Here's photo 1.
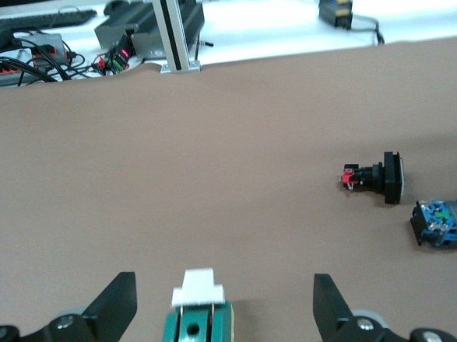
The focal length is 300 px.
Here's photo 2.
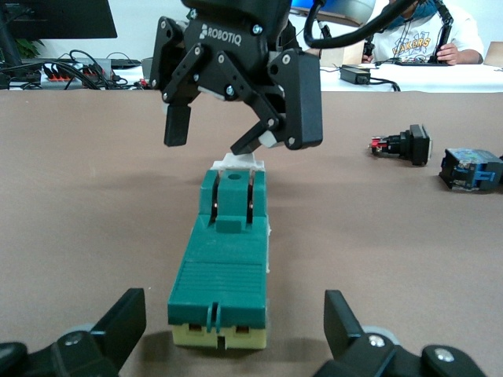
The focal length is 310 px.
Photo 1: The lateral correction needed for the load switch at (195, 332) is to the left.
